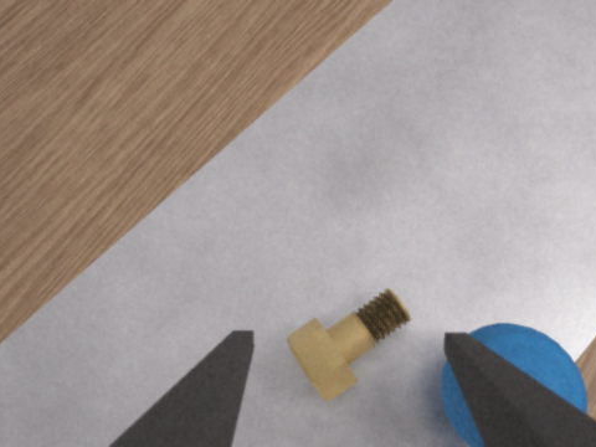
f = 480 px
[request] Say the depth of the bolt @ (344, 343). (in centimeters) No need to be exact. Say it as you would aloud.
[reply] Twenty-two centimetres.
[request] What distance separates the point at (144, 27) from the point at (332, 347), in centimeters? No need to be exact. Say it as you would aloud.
[reply] Twenty-six centimetres.
[request] With the point at (332, 347) as zero, what's the depth of the point at (473, 138), in centimeters? No need to be exact. Say it as you would aloud.
[reply] Six centimetres.
[request] Report the point-to-point distance between the point at (473, 138) and the bolt @ (344, 343). (in centimeters) No need to be exact. Say it as you would aloud.
[reply] Fourteen centimetres.
[request] In terms of distance from the camera, does the point at (144, 27) exceed the point at (453, 235)?
[reply] Yes.
[request] how far away is the point at (441, 273) from the camera in this shot
(in centimeters) No need to be exact. Say it as you would aloud.
[reply] Twenty-five centimetres.
